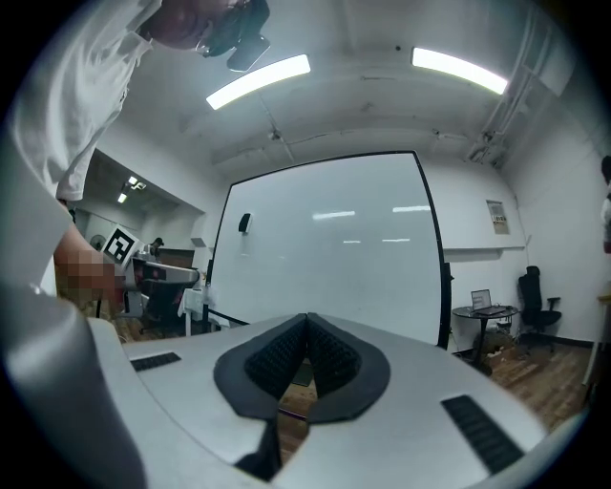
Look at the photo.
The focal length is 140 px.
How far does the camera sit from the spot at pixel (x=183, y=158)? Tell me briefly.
The distance from the camera to the spot at pixel (x=183, y=158) is 76.7 in.
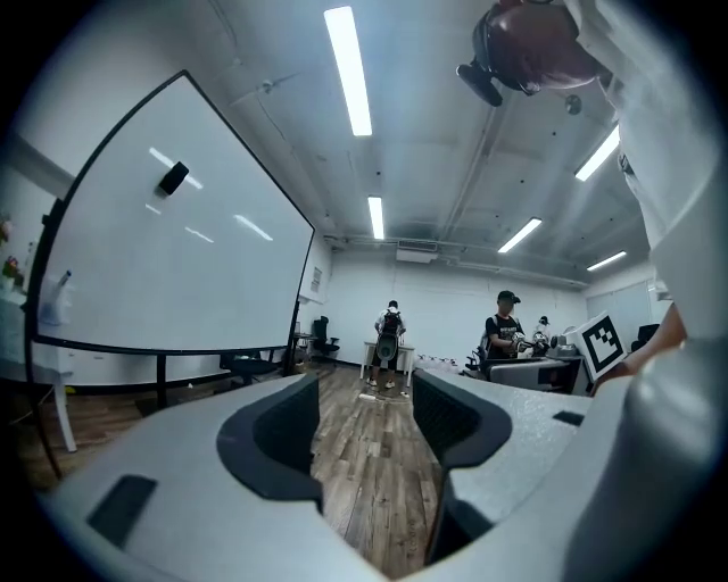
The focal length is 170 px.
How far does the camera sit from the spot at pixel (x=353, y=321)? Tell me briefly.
The distance from the camera to the spot at pixel (x=353, y=321) is 179.2 in.
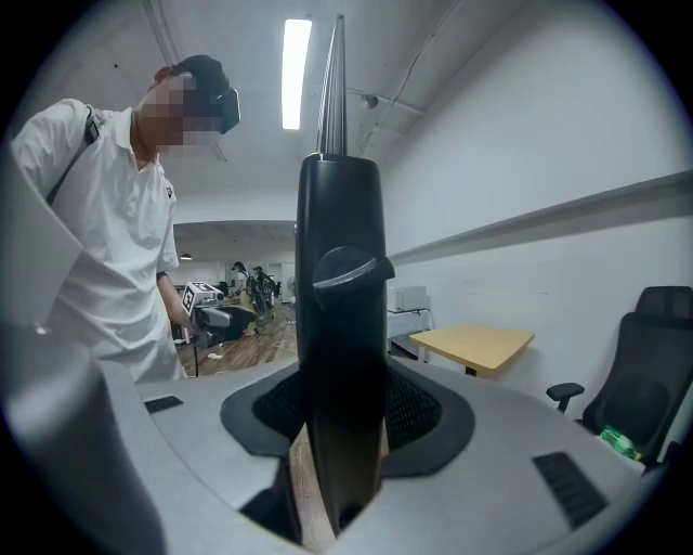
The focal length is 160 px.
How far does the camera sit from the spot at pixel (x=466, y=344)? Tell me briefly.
The distance from the camera to the spot at pixel (x=466, y=344) is 31.5 in.
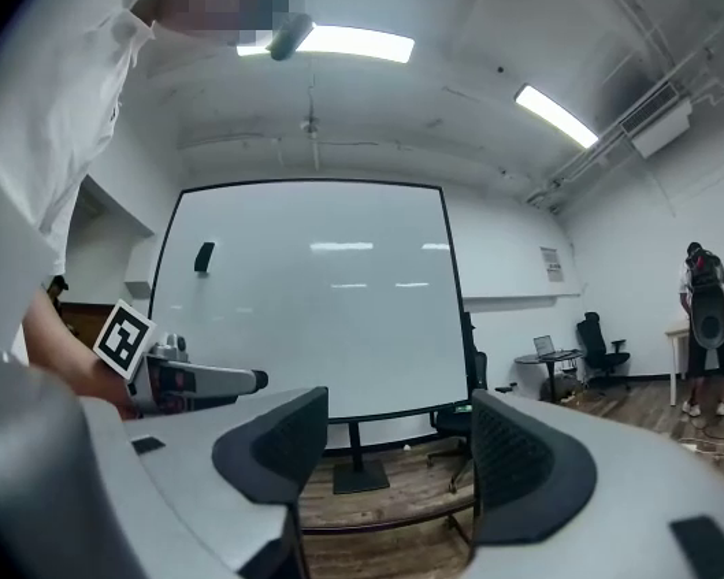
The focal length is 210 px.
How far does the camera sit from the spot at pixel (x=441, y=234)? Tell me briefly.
The distance from the camera to the spot at pixel (x=441, y=234) is 31.3 in.
